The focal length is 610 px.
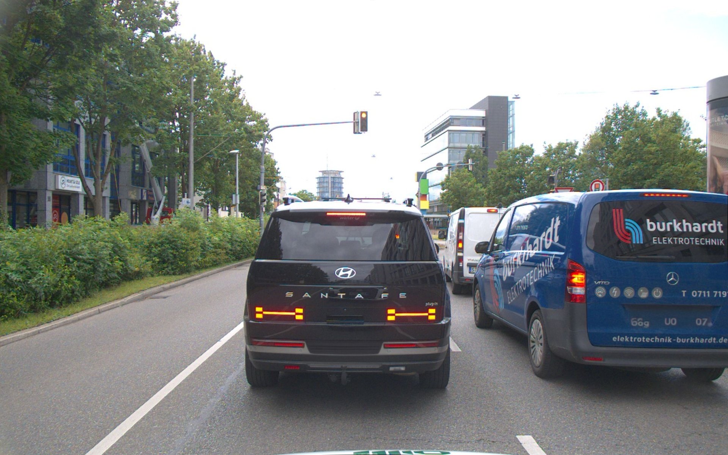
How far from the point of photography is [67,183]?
32.5m

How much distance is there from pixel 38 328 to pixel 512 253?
7.20m

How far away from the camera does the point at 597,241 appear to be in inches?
216

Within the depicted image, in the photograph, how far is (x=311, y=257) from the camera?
196 inches

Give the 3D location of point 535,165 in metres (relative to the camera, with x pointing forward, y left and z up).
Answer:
(61.94, -16.73, 5.61)

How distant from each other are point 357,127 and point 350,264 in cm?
2386

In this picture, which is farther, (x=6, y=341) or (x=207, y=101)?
(x=207, y=101)

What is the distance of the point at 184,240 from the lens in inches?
700

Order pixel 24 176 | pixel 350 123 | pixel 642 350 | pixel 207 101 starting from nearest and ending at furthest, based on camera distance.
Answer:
1. pixel 642 350
2. pixel 24 176
3. pixel 350 123
4. pixel 207 101

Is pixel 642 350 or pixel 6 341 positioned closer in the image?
pixel 642 350

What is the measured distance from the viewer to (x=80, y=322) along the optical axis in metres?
10.4

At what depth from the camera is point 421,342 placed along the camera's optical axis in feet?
16.2

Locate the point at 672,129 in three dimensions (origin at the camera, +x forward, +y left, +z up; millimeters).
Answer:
(46063, -22763, 6736)

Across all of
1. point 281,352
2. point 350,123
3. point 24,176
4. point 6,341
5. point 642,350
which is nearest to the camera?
point 281,352

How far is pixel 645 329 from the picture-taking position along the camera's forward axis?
5.45 meters

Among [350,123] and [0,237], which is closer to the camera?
[0,237]

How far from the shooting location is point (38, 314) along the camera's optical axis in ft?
34.9

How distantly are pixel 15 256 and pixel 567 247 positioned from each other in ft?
27.8

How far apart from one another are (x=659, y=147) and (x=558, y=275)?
42652 mm

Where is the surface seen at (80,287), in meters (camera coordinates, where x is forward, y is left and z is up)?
(11.80, 5.59, -1.18)

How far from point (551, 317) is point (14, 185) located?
1941 cm

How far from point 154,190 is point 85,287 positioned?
105 ft

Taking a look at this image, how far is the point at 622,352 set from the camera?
5.40 m
